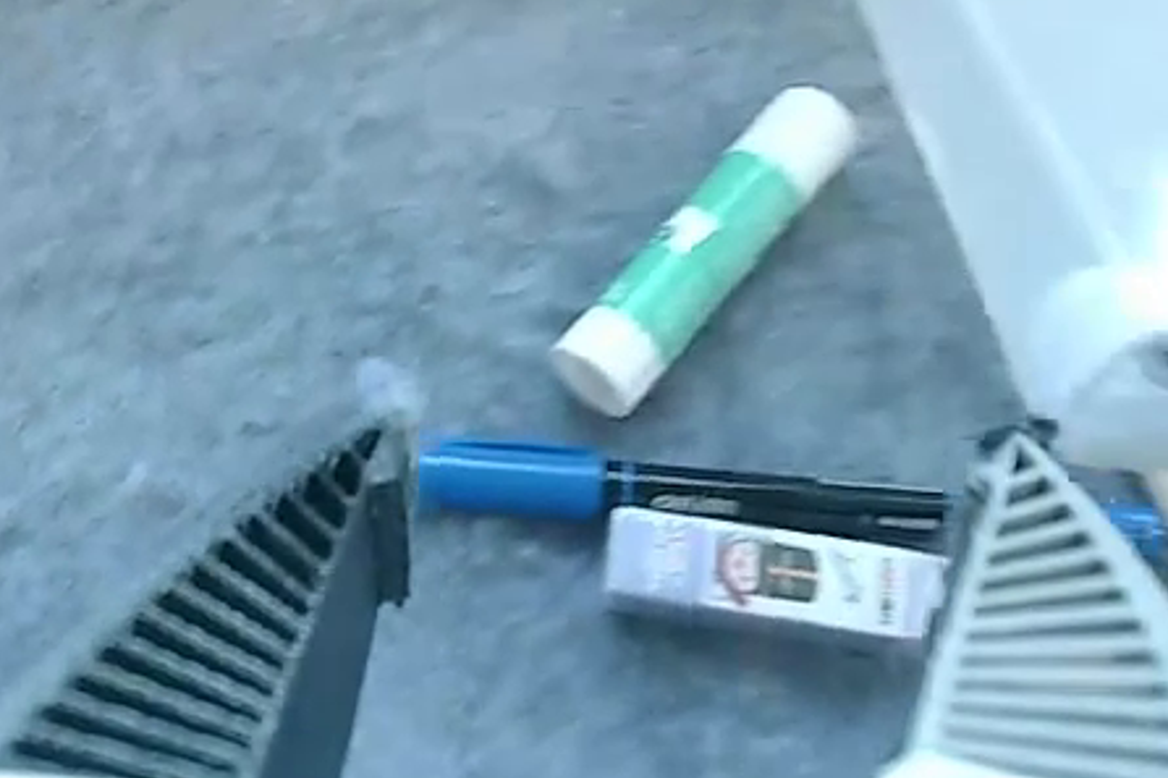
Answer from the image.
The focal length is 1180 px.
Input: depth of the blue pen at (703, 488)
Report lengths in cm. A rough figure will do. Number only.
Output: 22
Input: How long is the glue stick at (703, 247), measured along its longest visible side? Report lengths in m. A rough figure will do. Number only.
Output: 0.09
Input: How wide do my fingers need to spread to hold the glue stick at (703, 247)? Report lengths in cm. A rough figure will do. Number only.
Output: 2
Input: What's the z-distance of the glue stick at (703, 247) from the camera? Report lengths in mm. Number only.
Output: 238
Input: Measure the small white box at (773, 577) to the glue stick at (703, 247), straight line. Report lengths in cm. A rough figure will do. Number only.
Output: 7
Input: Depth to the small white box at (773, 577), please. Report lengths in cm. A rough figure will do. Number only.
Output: 21
